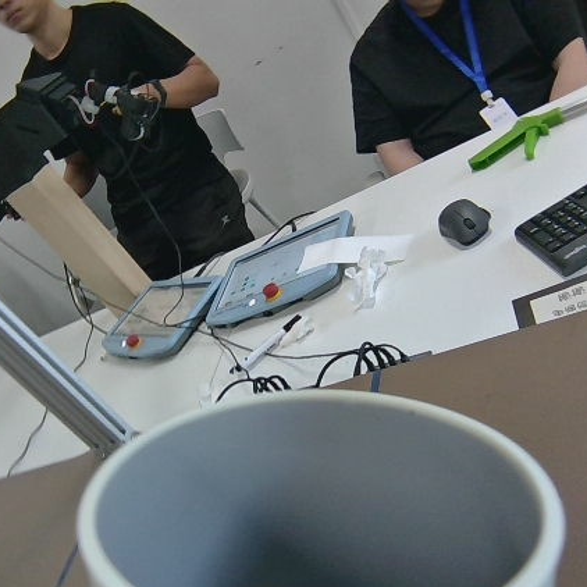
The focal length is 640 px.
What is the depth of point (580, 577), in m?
0.44
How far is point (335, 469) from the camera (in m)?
0.15
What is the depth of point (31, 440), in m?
1.39
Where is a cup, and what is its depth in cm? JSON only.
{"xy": [310, 527], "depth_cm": 15.5}
